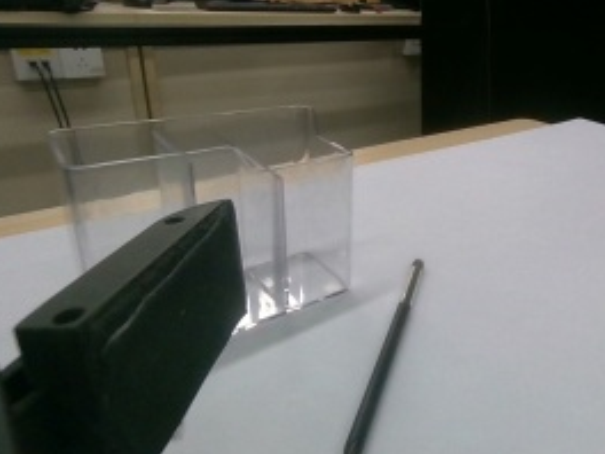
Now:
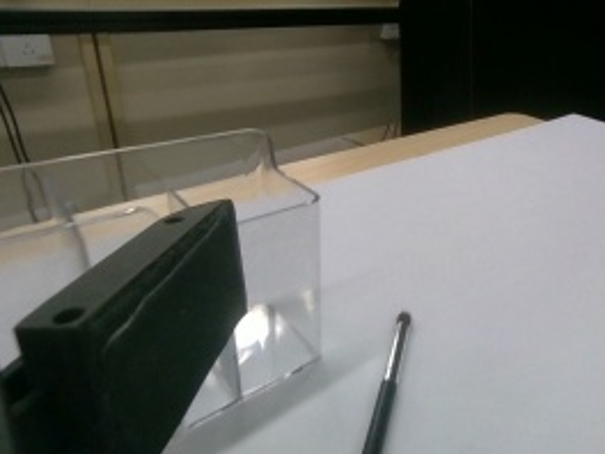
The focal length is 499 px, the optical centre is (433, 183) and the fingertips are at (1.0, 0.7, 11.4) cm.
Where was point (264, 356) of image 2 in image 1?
[303, 285]
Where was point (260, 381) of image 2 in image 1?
[300, 302]
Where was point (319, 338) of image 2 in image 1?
[349, 276]
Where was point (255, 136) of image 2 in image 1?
[300, 111]
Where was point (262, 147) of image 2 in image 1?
[305, 120]
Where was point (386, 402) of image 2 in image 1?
[401, 317]
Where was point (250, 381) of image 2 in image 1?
[293, 302]
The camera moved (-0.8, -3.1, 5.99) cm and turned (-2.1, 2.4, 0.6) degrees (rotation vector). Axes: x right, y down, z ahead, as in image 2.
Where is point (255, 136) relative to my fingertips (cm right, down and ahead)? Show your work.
Match in image 1: (300, 111)
Lens distortion: small
Corrected for the turn = (300, 111) rotated by (2.1, -2.4, -0.6) degrees = (276, 93)
Disparity in y = 93 − 136 = -43 px
Pixels from centre = 93 − 183 = -90 px
Depth = (focal length × move down − pixels from centre × move ahead) / disparity = (499 × (-3.1) − (-90) × 5.99) / (-43) = (-1546.9 − (-539.1)) / (-43) = -1007.8 / (-43) = 23.4 cm
Right of the camera = (x − centre x) × depth / focal length = (255 − 433) × 23.4 / 499 = -8.3 cm
Down from the camera = (y − centre y) × depth / focal length = (136 − 183) × 23.4 / 499 = -2.2 cm
Offset = (right, down, depth) − fingertips = (-8.3, -2.2, 23.4) − (1.0, 0.7, 11.4) = (-9.3, -2.9, 12.0) cm
Between the fingers? no
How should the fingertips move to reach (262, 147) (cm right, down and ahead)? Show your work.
Match in image 1: (305, 120)
Lens distortion: small
Corrected for the turn = (305, 120) rotated by (2.1, -2.4, -0.6) degrees = (281, 102)
Disparity in y = 102 − 147 = -45 px
Pixels from centre = 102 − 183 = -81 px
Depth = (focal length × move down − pixels from centre × move ahead) / disparity = (499 × (-3.1) − (-81) × 5.99) / (-45) = (-1546.9 − (-485.19)) / (-45) = -1061.71 / (-45) = 23.6 cm
Right of the camera = (x − centre x) × depth / focal length = (262 − 433) × 23.6 / 499 = -8.1 cm
Down from the camera = (y − centre y) × depth / focal length = (147 − 183) × 23.6 / 499 = -1.7 cm
Offset = (right, down, depth) − fingertips = (-8.1, -1.7, 23.6) − (1.0, 0.7, 11.4) = (-9.1, -2.4, 12.2) cm
Between the fingers? no
